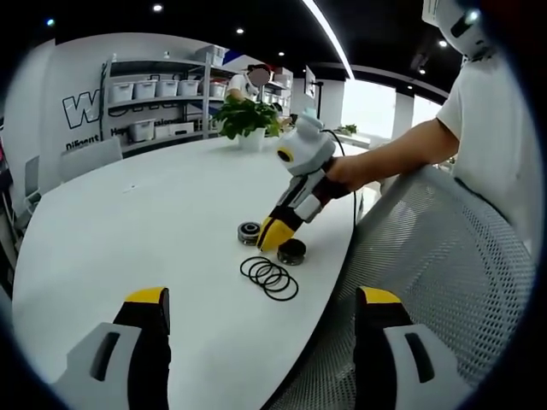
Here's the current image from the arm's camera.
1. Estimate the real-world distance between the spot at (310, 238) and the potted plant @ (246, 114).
It's about 0.742 metres.
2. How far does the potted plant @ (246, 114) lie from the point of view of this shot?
0.802 metres, roughly.
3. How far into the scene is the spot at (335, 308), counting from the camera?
Around 0.201 metres.
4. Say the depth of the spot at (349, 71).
Close to 3.423 metres.
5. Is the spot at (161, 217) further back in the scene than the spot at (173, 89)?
Nope.
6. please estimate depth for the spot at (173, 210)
The spot at (173, 210) sits about 0.350 metres away.
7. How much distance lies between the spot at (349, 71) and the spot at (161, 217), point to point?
I'd say 5.349 metres.
